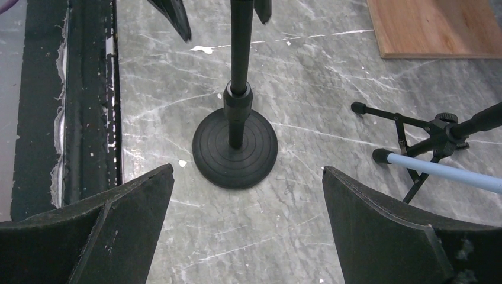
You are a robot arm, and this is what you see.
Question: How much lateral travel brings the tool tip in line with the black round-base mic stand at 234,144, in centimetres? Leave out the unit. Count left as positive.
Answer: +2.0

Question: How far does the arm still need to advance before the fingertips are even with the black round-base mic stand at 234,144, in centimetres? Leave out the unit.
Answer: 11.4

